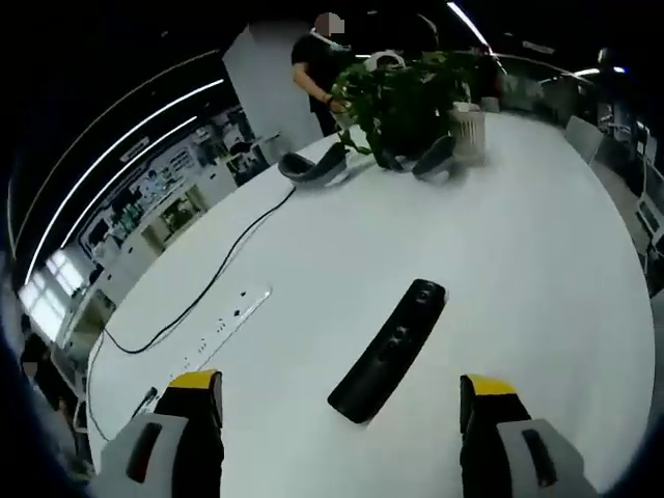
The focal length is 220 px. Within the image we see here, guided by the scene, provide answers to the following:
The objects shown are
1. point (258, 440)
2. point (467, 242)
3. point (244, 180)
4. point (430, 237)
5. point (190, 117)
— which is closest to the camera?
point (258, 440)

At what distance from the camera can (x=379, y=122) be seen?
380mm

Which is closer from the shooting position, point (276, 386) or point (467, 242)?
point (276, 386)

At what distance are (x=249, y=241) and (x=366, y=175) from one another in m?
0.29

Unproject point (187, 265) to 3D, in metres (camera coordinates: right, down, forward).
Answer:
(-0.392, -0.002, 0.452)

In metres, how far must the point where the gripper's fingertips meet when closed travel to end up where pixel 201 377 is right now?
0.08

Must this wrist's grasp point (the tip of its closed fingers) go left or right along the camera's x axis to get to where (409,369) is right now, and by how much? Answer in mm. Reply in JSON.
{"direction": "right", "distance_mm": 62}

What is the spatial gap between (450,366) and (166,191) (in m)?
5.42

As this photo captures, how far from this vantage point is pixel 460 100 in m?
0.32

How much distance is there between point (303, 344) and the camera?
0.22m

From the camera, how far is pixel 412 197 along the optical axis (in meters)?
0.36

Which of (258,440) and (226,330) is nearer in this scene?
(258,440)

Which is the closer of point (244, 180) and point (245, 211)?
point (245, 211)

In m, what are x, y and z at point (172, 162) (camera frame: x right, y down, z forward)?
(-3.995, -2.433, 3.553)

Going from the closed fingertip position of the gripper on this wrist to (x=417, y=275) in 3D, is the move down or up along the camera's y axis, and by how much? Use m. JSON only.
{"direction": "up", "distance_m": 0.039}

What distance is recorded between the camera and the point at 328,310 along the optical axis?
0.808ft

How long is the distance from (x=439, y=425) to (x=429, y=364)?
0.192ft

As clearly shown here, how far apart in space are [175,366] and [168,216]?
173.39 inches

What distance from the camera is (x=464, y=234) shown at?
264mm

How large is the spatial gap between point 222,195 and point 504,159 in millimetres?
2429

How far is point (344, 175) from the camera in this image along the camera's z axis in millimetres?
506

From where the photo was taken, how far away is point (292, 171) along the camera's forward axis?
0.49 m

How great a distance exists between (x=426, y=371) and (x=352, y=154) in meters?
0.63

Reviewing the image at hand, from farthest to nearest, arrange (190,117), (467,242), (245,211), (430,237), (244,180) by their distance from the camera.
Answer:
(190,117) → (244,180) → (245,211) → (430,237) → (467,242)

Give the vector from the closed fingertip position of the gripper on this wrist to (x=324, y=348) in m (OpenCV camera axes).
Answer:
(-0.017, 0.034, 0.090)

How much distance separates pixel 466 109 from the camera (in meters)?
0.30

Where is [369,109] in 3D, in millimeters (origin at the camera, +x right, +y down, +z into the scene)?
(56, -326, 371)
